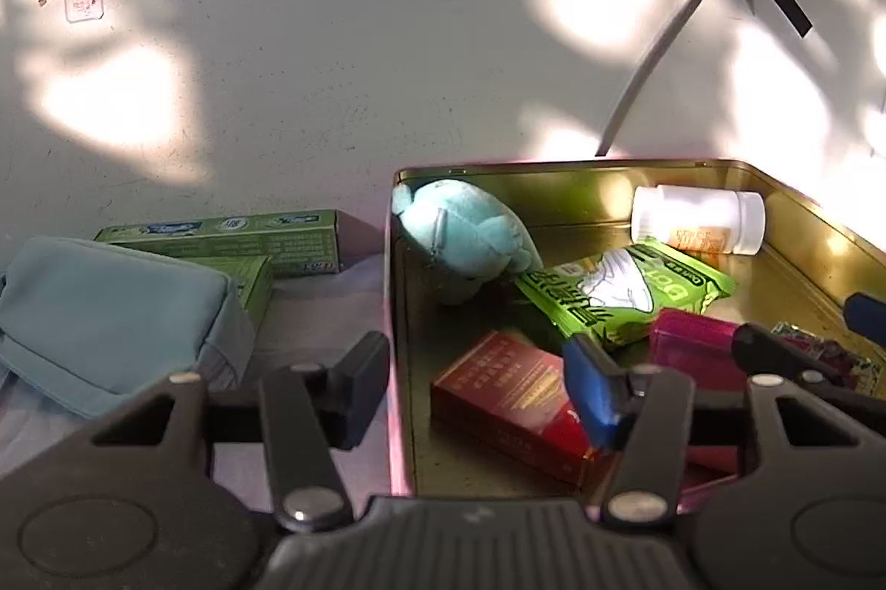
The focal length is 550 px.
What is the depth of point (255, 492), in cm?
21.1
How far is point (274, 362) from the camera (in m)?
0.30
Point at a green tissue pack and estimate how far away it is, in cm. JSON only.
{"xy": [625, 293], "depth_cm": 32.6}
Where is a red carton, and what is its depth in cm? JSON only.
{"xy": [503, 398], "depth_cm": 24.6}
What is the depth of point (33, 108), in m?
0.32
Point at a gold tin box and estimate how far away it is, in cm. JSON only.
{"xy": [813, 214], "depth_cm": 35.8}
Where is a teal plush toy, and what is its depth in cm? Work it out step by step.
Position in the image: (465, 237)
Edge pixels: (423, 252), (506, 206)
Apparent size = √((506 - 423)² + (252 - 206)²) = 95 px
Physical size ≈ 5.3 cm
Distance from the camera = focal length · physical size / apparent size = 550 · 5.3 / 95 = 30.7 cm
